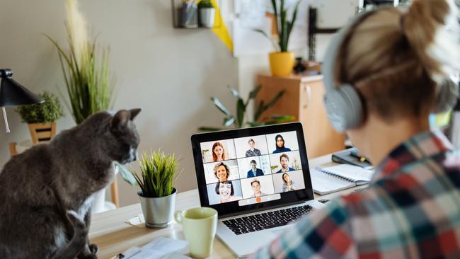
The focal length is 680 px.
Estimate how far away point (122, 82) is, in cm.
332.1
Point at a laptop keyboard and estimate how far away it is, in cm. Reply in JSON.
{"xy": [267, 219], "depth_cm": 193.2}
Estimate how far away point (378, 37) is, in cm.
131.3
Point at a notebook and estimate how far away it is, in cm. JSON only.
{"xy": [338, 177], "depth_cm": 227.6}
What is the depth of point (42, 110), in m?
2.845
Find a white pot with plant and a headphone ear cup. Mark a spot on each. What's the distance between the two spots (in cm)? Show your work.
White pot with plant: at (157, 187), depth ≈ 190.2 cm
Headphone ear cup: at (344, 107), depth ≈ 136.3 cm
Difference across the image ≈ 47.8 cm
Depth difference = 190.2 - 136.3 = 53.9 cm
Total distance = √(difference across the image² + depth difference²) = √(47.8² + 53.9²) = 72.0 cm
